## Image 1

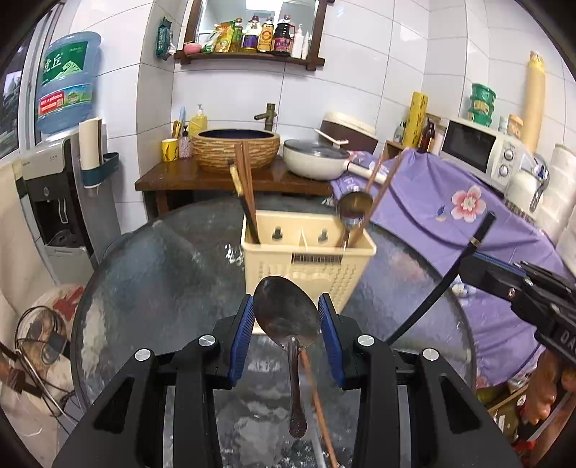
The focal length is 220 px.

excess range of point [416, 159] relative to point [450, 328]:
61.4 cm.
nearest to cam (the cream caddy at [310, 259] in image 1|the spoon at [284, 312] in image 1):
The spoon.
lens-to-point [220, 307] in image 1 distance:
32.3 cm.
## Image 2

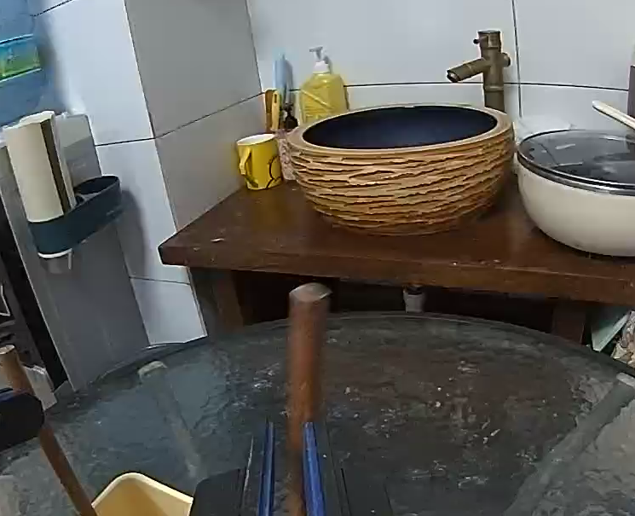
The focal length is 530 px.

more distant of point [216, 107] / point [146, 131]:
Point [216, 107].
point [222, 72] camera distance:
106.4 cm.
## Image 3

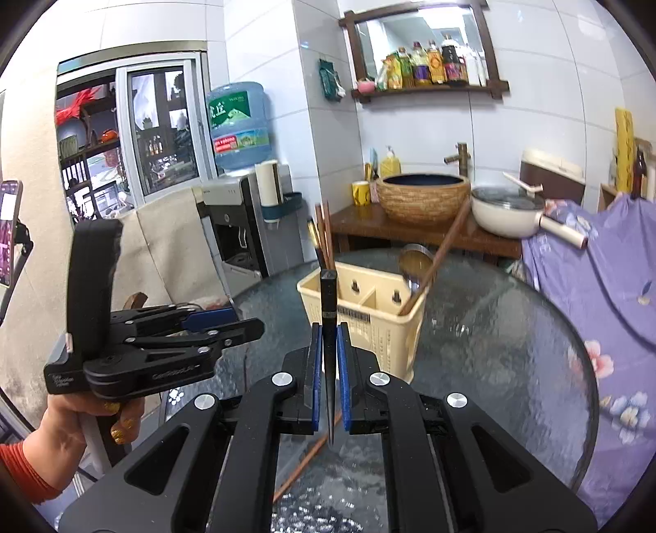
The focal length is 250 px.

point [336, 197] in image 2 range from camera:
79.2 cm.
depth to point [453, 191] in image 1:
72.4 cm.
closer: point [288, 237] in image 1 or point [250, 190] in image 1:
Point [250, 190] in image 1.
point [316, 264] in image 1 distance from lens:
22.5 cm.
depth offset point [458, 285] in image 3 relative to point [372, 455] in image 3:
28.2 cm.
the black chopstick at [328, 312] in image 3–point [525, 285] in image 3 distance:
57.4 cm.
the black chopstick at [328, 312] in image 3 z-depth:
11.6 cm.
